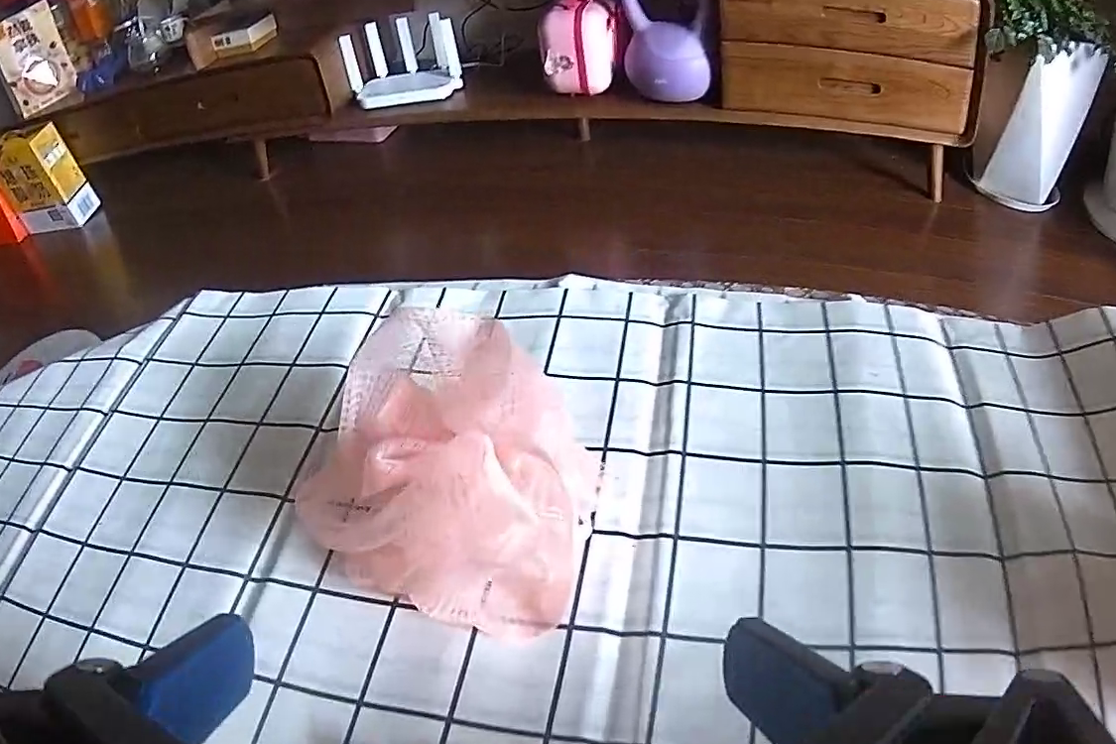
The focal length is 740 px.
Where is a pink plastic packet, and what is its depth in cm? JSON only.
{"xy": [455, 488], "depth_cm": 23.8}
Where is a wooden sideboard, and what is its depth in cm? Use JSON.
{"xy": [857, 41], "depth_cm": 105.3}
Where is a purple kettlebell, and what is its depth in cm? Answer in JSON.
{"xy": [665, 63], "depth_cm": 121.4}
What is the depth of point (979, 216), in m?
1.196
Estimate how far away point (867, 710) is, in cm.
7.6
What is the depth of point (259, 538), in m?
0.336
